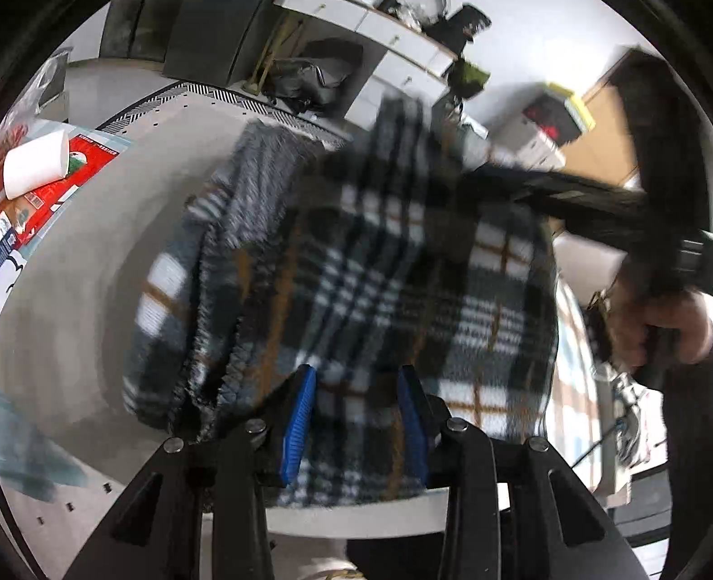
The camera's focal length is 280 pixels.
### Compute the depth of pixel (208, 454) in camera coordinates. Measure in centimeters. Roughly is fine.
Roughly 6 cm.

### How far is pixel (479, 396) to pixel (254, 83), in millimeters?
Estimated: 1600 mm.

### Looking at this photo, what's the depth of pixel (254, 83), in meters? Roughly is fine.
About 1.08 m.

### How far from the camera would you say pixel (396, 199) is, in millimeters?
Close to 130 mm.

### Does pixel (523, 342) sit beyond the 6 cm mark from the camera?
yes

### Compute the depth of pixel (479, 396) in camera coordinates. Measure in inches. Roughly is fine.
Around 5 in.

